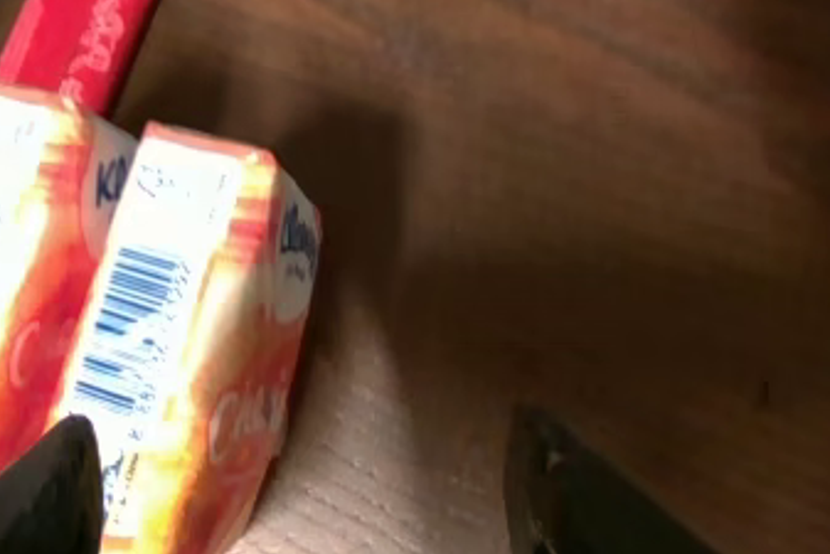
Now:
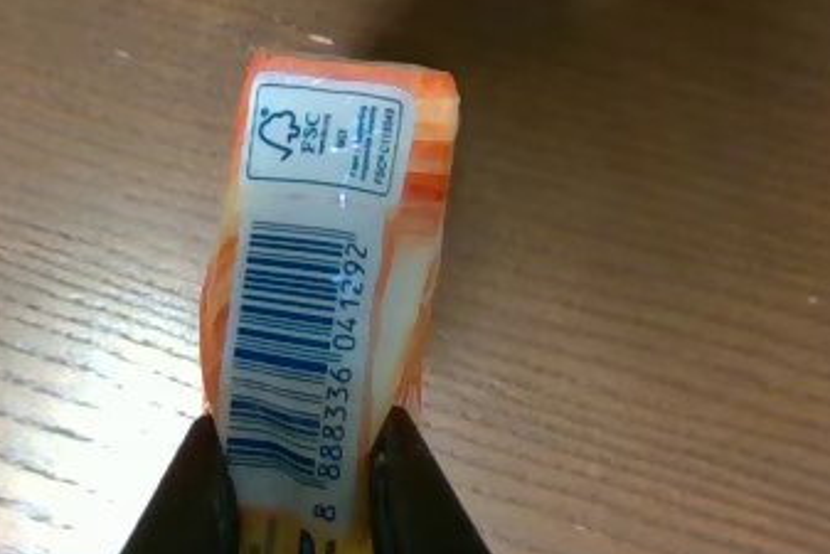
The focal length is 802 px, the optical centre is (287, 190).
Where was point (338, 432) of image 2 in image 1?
moved
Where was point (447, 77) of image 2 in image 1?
moved
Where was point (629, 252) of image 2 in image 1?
out of view
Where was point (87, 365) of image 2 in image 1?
out of view
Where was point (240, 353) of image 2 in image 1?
moved
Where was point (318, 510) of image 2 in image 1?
on the gripper
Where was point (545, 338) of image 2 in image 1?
out of view
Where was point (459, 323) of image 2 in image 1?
out of view
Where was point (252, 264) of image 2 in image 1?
moved
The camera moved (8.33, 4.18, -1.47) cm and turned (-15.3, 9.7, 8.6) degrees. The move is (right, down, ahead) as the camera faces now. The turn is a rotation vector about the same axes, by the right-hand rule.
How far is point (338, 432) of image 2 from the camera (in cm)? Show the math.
Match in image 1: it moved, so can't triangulate
Depth ≈ 8.0 cm
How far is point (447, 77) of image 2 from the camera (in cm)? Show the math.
Match in image 1: it moved, so can't triangulate
Depth ≈ 8.7 cm
